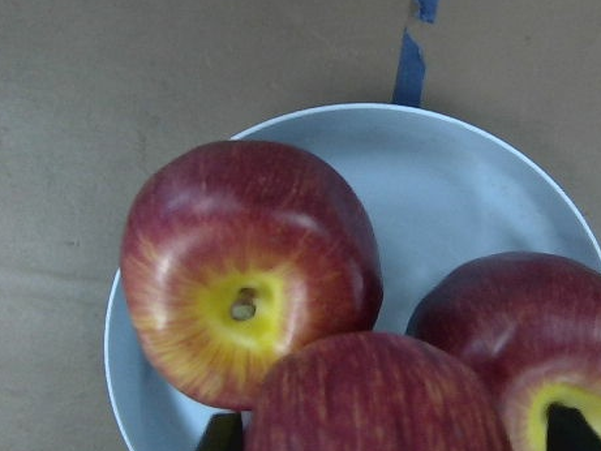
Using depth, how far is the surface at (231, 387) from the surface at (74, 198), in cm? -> I'd say 10.6 centimeters.
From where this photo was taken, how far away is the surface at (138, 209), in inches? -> Roughly 6.6 inches from the viewpoint.
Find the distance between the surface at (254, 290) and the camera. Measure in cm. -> Close to 16.0 centimeters.
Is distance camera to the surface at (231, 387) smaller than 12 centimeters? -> no
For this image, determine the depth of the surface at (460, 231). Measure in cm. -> Looks like 21.6 centimeters.
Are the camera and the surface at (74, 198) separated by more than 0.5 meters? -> no
